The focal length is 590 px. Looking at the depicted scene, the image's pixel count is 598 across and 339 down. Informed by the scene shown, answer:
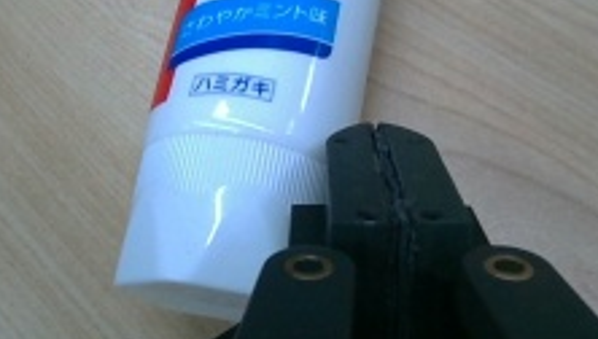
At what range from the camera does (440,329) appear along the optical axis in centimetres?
7.6

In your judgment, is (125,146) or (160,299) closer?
(160,299)

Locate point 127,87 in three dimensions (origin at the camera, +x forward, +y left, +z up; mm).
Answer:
(148, 43, 21)

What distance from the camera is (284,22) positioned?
0.379 feet

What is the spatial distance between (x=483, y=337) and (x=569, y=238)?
0.226ft

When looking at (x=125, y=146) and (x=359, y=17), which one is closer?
(x=359, y=17)

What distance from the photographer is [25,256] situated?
13.7cm

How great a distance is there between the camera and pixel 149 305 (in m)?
0.129

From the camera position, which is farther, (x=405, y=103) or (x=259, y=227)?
(x=405, y=103)

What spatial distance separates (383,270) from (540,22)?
0.092 m

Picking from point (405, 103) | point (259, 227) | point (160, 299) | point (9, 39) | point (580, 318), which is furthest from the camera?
point (9, 39)

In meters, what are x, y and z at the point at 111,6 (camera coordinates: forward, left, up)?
(0.157, 0.050, 0.044)

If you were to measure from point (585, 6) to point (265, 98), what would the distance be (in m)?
0.085

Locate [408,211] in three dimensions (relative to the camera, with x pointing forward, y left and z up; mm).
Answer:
(77, -14, -5)

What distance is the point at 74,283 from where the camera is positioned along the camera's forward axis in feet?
0.438

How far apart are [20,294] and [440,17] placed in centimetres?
11.7

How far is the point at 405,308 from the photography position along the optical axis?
0.248 feet

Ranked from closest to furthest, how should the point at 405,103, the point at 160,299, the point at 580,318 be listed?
the point at 580,318
the point at 160,299
the point at 405,103

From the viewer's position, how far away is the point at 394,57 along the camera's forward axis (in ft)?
0.462

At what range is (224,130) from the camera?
0.111 metres

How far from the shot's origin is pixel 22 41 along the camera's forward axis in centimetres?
15.7
